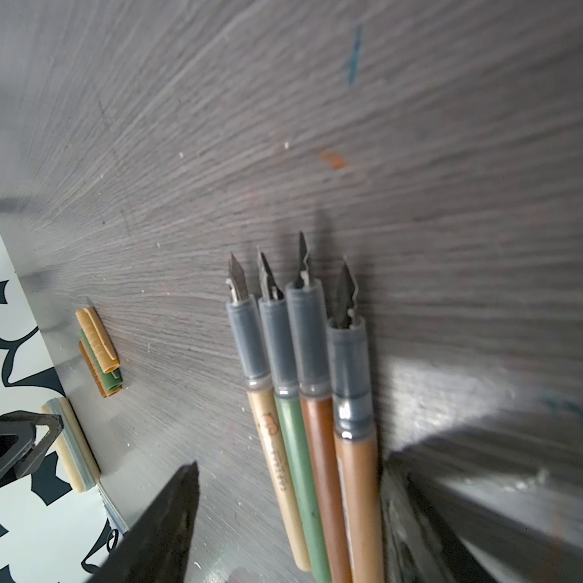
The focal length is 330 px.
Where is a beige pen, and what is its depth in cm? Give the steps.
Pixel: (356, 430)
Opposite edges: (334, 425), (373, 422)
Size in the image = √((373 − 334)² + (425 − 422)²) = 39 px
Physical size ≈ 1.0 cm
Depth = focal length × physical size ÷ size in the image = 330 × 1.0 ÷ 39 = 8.5 cm
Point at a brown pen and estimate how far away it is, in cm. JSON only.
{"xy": [304, 290], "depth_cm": 8.5}
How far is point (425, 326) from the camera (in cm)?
7.4
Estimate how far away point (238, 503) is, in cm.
18.4
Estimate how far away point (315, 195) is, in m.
0.084
